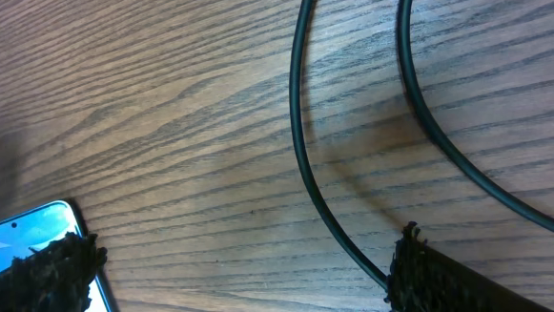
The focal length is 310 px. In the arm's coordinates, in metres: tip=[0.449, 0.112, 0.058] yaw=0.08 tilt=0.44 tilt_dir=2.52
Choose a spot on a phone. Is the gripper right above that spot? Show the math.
Phone: pixel (4, 241)
Spot straight below the gripper: (290, 190)
Gap right in the image ≈ -0.186 m
Gap up in the image ≈ -0.051 m
Image right, in the arm's axes = (cos(yaw), sin(yaw)) = (cos(0.08), sin(0.08)) = (0.997, 0.080)
Image up, in the arm's axes = (-sin(yaw), cos(yaw)) = (-0.080, 0.997)
Move = gap right · image right + gap up · image up = -0.186 · (0.997, 0.080) + (-0.051) · (-0.080, 0.997) = (-0.181, -0.066) m
New position = tip + move = (0.449, 0.112) + (-0.181, -0.066) = (0.268, 0.046) m
Distance to move = √((-0.181)² + (-0.066)²) = 0.193 m
Lined up (within 0.02 m)? 0.193 ≥ 0.02, so no
